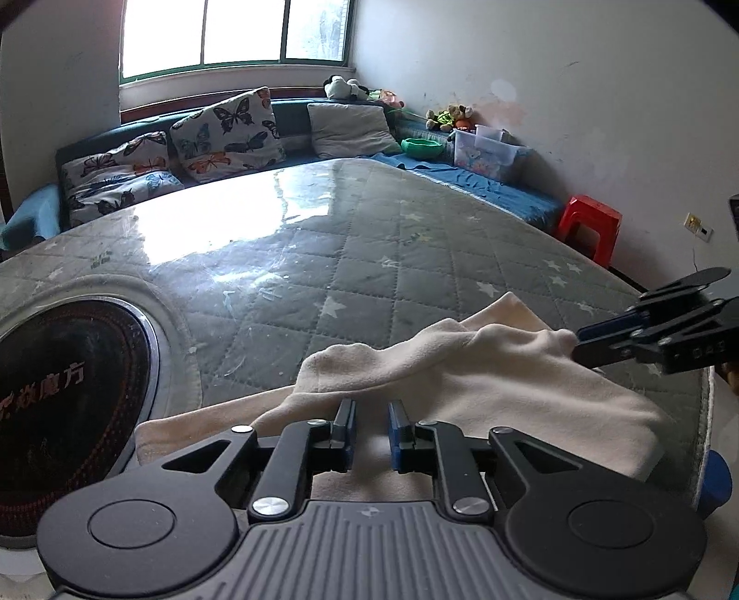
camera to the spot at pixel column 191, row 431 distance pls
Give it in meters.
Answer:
0.16 m
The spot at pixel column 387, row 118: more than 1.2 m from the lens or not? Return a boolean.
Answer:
True
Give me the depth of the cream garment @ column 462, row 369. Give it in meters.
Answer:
0.19 m
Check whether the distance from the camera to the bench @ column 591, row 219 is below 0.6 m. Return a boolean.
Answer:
False
